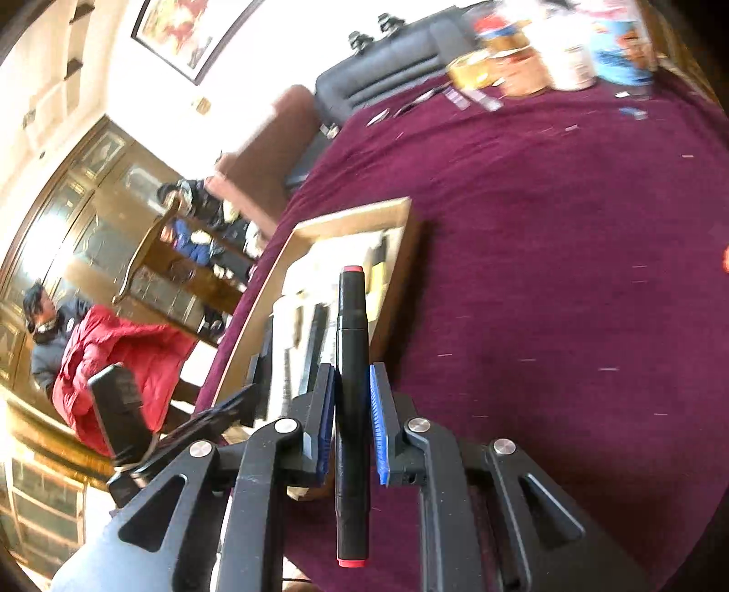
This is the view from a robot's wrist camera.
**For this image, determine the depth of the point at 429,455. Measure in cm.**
6.3 cm.

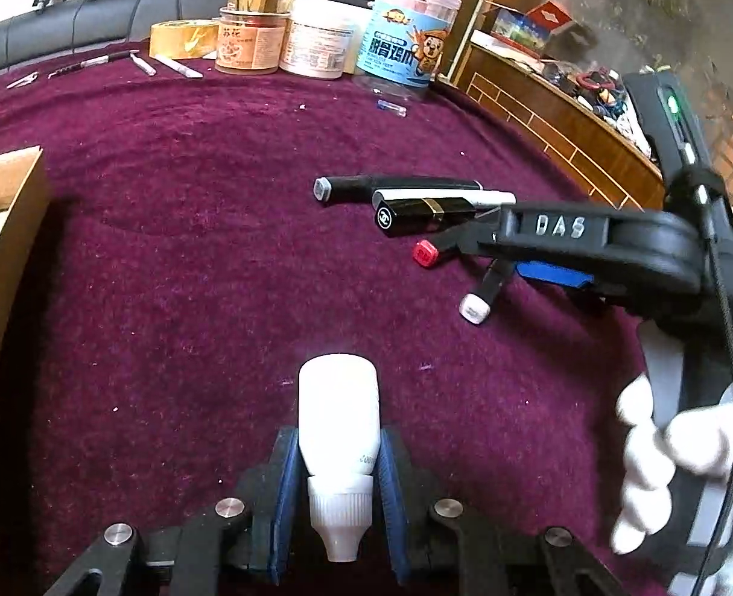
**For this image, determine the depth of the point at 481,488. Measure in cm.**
12.9 cm.

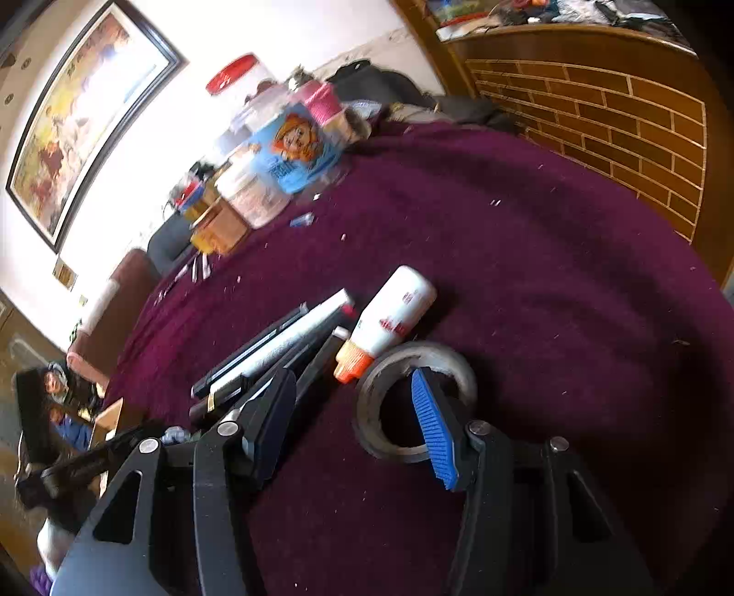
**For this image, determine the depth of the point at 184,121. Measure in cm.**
116.4 cm.

